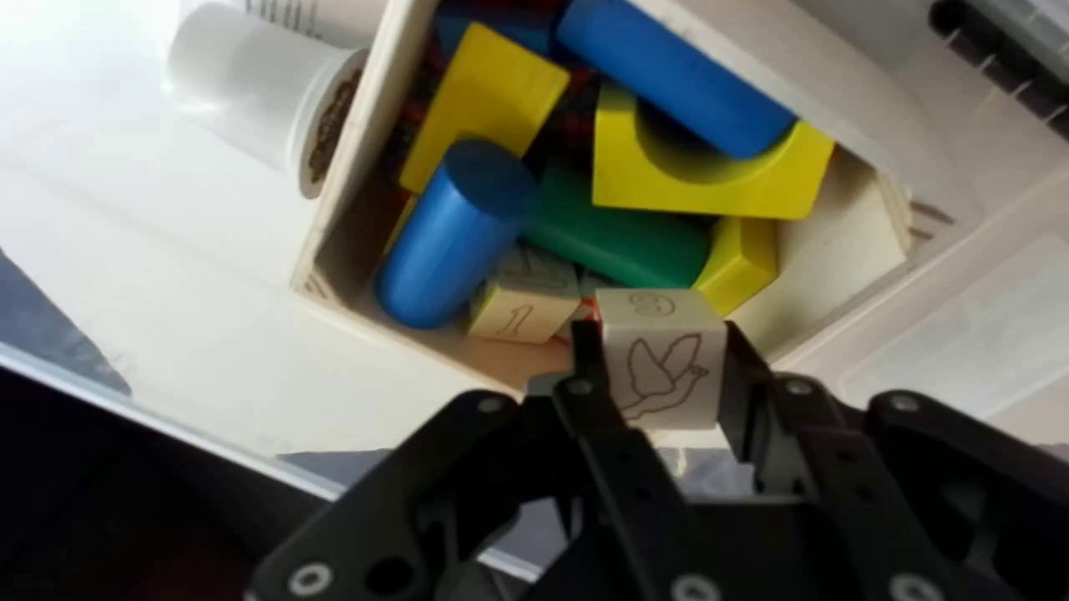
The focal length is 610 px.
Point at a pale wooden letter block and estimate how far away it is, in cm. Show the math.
Position in the image: (664, 376)
Edges: (661, 290), (661, 431)
Apparent span = 431 - 290 = 141 px
Physical span ≈ 3.7 cm
Distance from the camera = focal length * physical span / apparent span = 610 * 3.7 / 141 = 16.0 cm
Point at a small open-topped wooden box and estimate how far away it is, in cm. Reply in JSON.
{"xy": [848, 225], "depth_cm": 16.5}
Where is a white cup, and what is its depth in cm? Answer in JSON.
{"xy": [235, 83], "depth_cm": 16.9}
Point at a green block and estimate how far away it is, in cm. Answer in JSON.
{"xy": [614, 234], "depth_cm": 19.4}
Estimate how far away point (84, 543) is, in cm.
85.1
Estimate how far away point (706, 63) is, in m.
0.148
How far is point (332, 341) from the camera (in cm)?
22.2
